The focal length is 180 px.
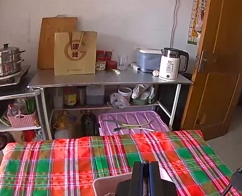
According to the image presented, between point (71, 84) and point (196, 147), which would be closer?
point (196, 147)

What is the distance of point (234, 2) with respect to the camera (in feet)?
3.645

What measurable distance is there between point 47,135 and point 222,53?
1.577 m

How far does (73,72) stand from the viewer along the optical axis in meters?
1.272

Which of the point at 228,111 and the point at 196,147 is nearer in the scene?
the point at 196,147

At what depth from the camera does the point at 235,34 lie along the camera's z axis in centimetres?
126.8

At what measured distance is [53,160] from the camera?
1.678 feet

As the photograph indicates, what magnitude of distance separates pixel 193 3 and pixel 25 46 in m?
1.619

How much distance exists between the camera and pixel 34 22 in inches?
50.29

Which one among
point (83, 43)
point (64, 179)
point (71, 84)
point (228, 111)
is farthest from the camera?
point (228, 111)

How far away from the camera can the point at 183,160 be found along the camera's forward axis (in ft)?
1.770

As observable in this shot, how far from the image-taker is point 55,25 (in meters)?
1.307

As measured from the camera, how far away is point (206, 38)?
3.907ft

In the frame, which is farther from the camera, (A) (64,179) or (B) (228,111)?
(B) (228,111)

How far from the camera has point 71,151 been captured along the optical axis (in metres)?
0.555

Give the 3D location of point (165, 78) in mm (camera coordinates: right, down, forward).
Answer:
(324, -147, 1273)

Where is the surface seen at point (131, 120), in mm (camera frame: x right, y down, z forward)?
(88, 194, 1472)

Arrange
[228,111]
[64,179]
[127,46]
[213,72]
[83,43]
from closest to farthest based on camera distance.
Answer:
[64,179], [83,43], [213,72], [127,46], [228,111]

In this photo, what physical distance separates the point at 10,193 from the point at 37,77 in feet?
3.238

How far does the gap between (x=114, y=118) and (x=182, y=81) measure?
0.645 meters

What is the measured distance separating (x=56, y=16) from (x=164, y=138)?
51.43 inches

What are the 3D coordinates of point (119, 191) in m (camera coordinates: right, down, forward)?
(-0.002, 0.051, 0.087)

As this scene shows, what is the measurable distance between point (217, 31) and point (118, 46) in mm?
856
